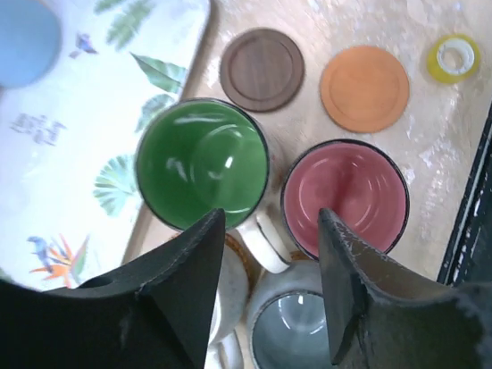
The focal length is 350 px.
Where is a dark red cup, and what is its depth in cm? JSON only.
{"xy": [346, 195], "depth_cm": 34.4}
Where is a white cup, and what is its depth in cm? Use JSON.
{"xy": [225, 293], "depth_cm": 27.4}
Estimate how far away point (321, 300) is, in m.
0.338
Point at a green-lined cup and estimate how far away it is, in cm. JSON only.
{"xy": [202, 159], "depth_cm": 35.4}
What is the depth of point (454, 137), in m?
0.352
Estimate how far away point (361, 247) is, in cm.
9.8
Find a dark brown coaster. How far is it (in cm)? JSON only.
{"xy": [262, 69], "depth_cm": 36.6}
